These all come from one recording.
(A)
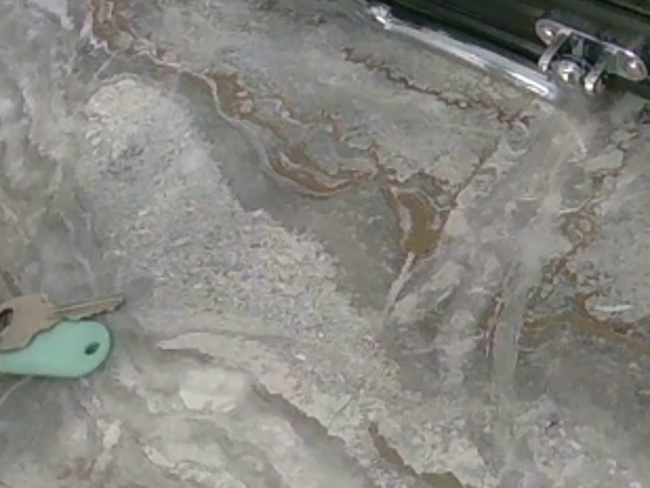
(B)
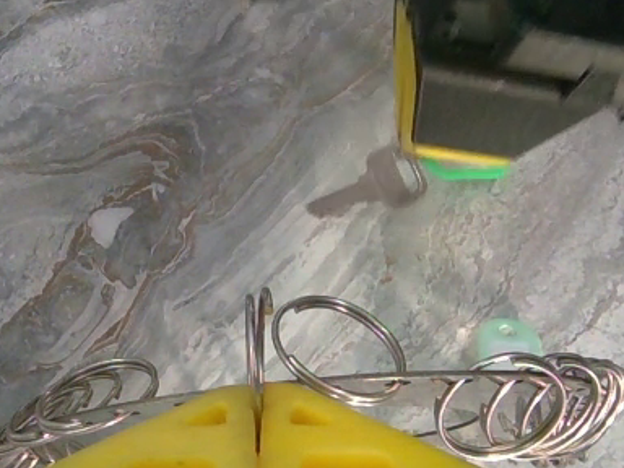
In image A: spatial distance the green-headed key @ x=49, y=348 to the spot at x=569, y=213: 18.2 cm
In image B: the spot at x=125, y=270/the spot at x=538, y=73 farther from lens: the spot at x=125, y=270
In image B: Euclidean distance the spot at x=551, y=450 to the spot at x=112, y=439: 19.6 cm
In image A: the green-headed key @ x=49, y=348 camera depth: 28.9 cm
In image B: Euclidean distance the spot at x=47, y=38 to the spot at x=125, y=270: 15.2 cm
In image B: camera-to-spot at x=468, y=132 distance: 20.1 cm
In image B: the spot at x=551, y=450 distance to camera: 23.2 cm
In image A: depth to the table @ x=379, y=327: 25.4 cm
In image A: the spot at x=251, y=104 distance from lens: 31.4 cm
